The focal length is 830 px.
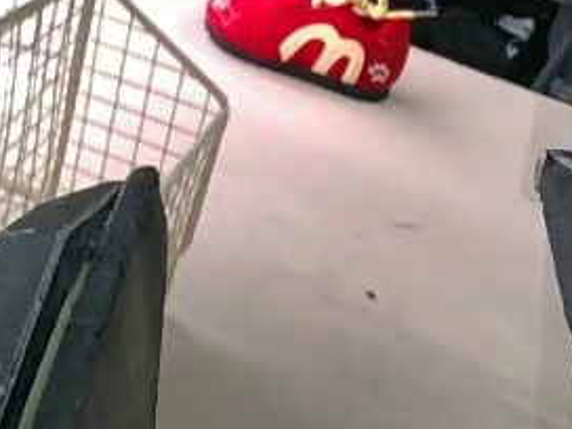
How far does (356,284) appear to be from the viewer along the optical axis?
0.432 m

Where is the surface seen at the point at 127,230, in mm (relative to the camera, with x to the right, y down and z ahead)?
(-15, 1, 78)

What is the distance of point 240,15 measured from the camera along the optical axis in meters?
0.597

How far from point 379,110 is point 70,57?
32.7 cm

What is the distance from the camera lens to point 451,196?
536 millimetres

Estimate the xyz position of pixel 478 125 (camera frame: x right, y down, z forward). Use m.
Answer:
(0.152, -0.071, 0.647)

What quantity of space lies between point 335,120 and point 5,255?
0.520 meters

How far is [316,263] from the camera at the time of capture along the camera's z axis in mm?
435

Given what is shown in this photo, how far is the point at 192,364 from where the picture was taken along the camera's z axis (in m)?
0.355

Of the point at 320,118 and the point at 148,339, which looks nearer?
the point at 148,339

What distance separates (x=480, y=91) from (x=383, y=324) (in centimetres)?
35.9

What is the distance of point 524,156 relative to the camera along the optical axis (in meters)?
0.619

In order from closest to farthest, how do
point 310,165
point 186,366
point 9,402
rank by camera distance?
point 9,402 → point 186,366 → point 310,165

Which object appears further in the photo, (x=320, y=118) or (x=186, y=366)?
(x=320, y=118)

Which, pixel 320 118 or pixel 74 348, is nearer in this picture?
pixel 74 348

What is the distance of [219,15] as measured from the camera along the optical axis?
0.602 metres

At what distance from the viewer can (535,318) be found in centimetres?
44.9

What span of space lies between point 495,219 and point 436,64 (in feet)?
0.822

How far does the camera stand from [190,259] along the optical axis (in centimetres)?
40.9

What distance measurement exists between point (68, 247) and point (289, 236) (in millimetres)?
374

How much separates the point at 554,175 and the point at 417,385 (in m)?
0.295

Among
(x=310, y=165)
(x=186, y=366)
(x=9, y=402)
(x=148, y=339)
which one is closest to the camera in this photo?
(x=9, y=402)

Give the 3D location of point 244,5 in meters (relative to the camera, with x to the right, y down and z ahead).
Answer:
(-0.029, -0.155, 0.600)
